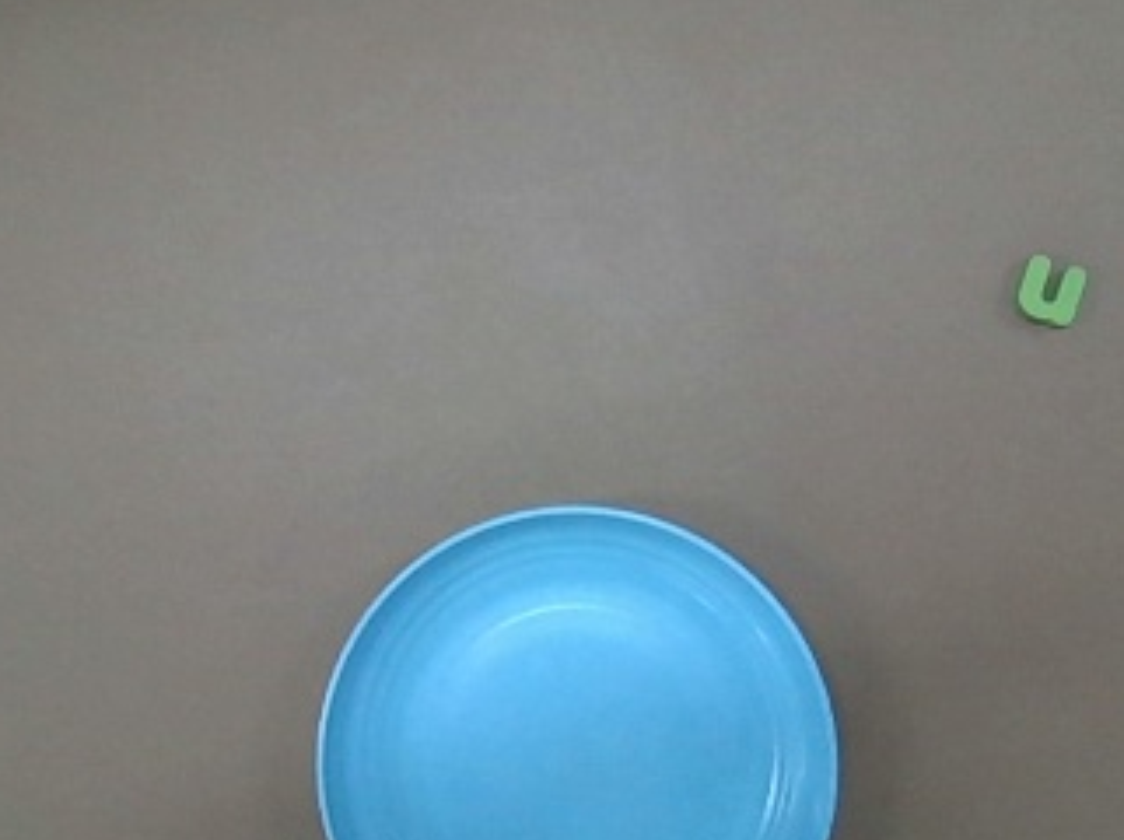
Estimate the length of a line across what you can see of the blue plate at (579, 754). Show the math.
Real size ~ 19.8 cm
Edge pixels: (320, 766), (835, 766)
Apparent size = 835 - 320 = 515 px
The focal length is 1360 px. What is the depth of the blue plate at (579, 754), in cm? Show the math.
Depth = focal length * real size / apparent size = 1360 * 19.8 / 515 = 52.3 cm
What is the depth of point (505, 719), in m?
0.534
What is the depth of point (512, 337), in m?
0.543
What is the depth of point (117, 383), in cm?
55.0
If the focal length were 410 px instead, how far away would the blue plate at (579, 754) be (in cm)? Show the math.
Depth = focal length * real size / apparent size = 410 * 19.8 / 515 = 15.8 cm
